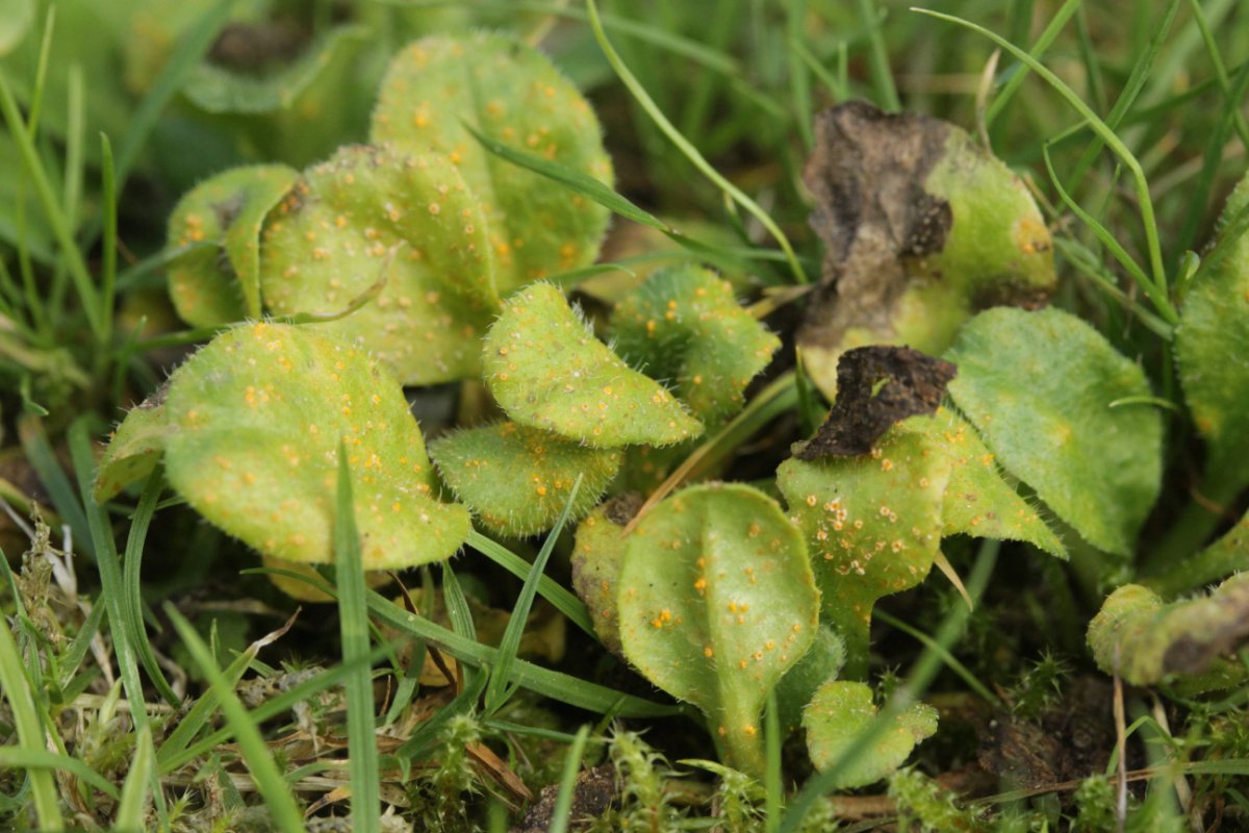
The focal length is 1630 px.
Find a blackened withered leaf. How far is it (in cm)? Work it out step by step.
Location: (913, 236)
Endpoints: (831, 396), (958, 129)
Span in the image = √((958 - 831)² + (396 - 129)²) = 296 px
Actual span ≈ 2.6 cm
Depth = focal length · actual span / span in the image = 1630 · 2.6 / 296 = 14.3 cm
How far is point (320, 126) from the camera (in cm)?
16.6
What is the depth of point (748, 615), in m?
0.12
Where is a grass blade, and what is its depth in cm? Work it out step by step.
Location: (524, 612)
Endpoints: (486, 712), (579, 475)
Span in the image = √((579 - 486)² + (712 - 475)²) = 255 px
Actual span ≈ 1.9 cm
Depth = focal length · actual span / span in the image = 1630 · 1.9 / 255 = 12.1 cm
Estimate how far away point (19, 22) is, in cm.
15.0
